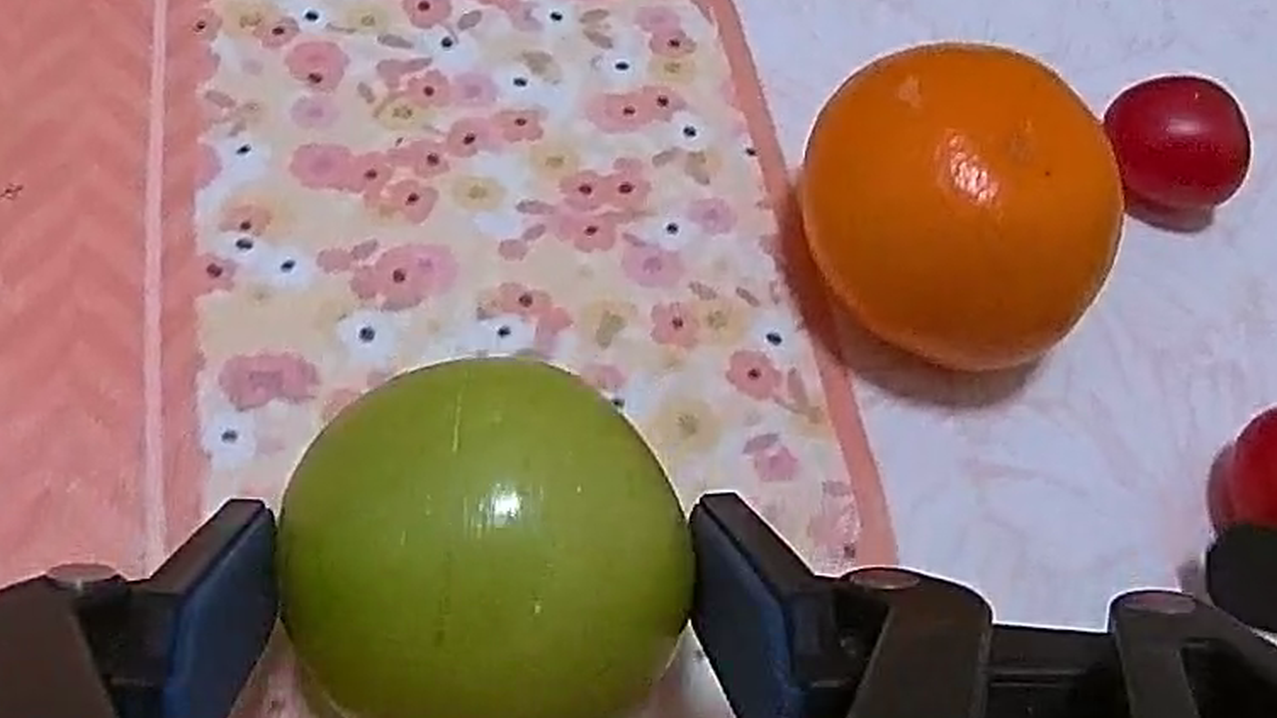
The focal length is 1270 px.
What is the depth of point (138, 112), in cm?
21.5
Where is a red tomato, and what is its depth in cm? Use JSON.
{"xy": [1182, 141], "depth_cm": 23.4}
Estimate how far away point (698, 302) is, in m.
0.214
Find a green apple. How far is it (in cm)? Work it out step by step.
Pixel: (484, 540)
Edge pixels: (279, 587), (686, 532)
Size in the image = sqrt((686 - 279)^2 + (587 - 532)^2) = 411 px
Real size: about 4.6 cm
Depth = focal length * real size / size in the image = 1270 * 4.6 / 411 = 14.2 cm
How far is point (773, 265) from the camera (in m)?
0.221
